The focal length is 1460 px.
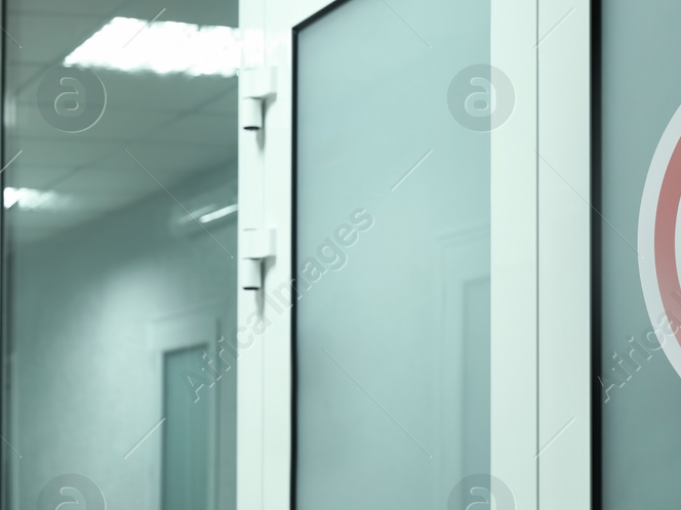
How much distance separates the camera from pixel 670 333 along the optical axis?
4.76ft

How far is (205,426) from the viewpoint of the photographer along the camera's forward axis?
8.61ft

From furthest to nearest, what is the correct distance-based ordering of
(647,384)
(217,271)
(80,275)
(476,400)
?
(80,275) > (217,271) > (476,400) > (647,384)

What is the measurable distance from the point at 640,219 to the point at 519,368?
26 centimetres

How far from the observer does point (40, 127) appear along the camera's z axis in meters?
3.68

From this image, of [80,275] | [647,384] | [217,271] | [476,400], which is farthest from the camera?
[80,275]

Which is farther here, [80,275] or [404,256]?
[80,275]

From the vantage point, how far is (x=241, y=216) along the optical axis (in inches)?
96.2

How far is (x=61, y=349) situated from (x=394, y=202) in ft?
5.64

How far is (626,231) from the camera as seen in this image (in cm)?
152

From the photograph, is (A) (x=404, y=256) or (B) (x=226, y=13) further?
(B) (x=226, y=13)

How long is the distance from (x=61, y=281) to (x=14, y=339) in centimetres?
45

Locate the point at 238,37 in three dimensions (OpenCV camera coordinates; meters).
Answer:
(-0.18, -0.38, 2.57)

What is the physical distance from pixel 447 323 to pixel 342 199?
364 millimetres

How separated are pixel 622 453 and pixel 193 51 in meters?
1.49

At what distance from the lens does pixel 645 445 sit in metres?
1.49

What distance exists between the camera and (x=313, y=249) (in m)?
2.22

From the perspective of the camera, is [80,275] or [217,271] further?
[80,275]

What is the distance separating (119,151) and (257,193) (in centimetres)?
83

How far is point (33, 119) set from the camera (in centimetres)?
375

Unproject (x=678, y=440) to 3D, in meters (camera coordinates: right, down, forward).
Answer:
(0.33, 0.18, 1.45)

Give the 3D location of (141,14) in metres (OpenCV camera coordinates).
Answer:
(-0.42, -0.50, 3.04)

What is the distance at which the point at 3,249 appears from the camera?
3982 millimetres
